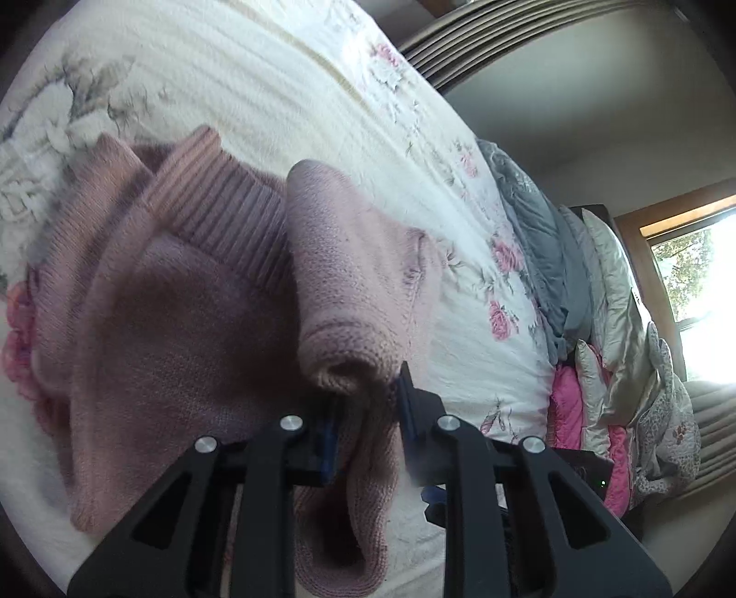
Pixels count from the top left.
(1) Is the spot at pixel (430, 116) more than 16 inches from where the picture was taken?
Solution: yes
(2) The spot at pixel (352, 301) — depth? (Unit: inches) Digits only.
Solution: 4.2
(3) is the camera less than 9 inches away from the spot at pixel (356, 118)
Solution: no
(4) Give me the direct distance from the spot at pixel (356, 118) to the spot at pixel (194, 411). (Unit: inches) Digits only.
Solution: 15.4
(5) Need depth of the spot at pixel (277, 99) from the camera. (Unit: inches) Digits only.
Solution: 8.9
(6) Hey, which is nearer the camera, the spot at pixel (194, 411) or the spot at pixel (474, 105)?
Solution: spot at pixel (194, 411)
(7) What's the camera's distance to the spot at pixel (520, 233)? (Unit: inches) Digits only.
Solution: 32.6
